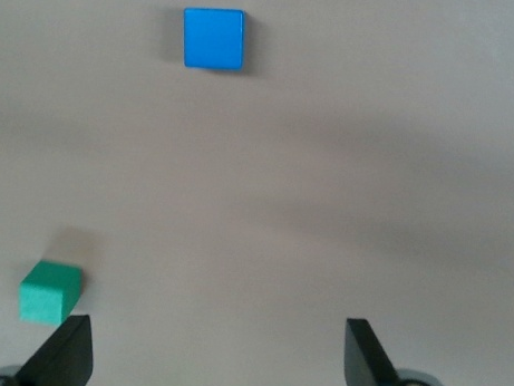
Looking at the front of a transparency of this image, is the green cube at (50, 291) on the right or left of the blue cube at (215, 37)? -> left
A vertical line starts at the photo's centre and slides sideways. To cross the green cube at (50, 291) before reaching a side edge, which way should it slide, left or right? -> left
